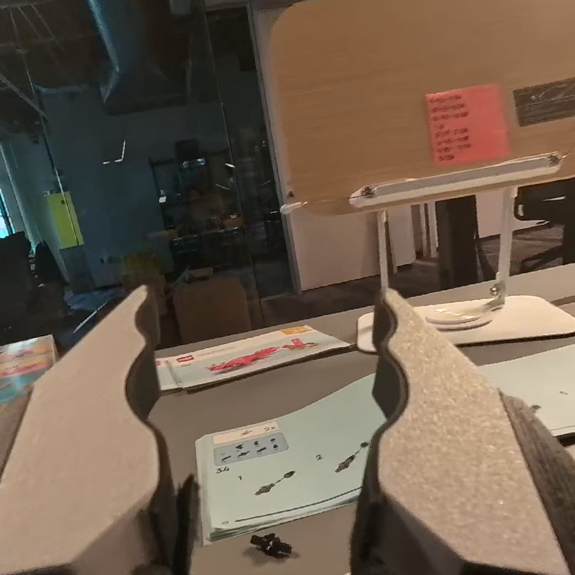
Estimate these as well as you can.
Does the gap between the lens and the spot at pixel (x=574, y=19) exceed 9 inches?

Yes.

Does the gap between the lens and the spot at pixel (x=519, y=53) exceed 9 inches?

Yes.

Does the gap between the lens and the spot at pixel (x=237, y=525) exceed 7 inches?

Yes.

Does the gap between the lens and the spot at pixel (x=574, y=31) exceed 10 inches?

Yes.

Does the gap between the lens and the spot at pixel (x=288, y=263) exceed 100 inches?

Yes.

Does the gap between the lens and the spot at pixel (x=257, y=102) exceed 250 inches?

No.

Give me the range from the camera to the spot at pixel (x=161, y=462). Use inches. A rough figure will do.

3 inches.

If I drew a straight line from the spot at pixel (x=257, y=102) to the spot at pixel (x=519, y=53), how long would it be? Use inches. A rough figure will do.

157 inches.

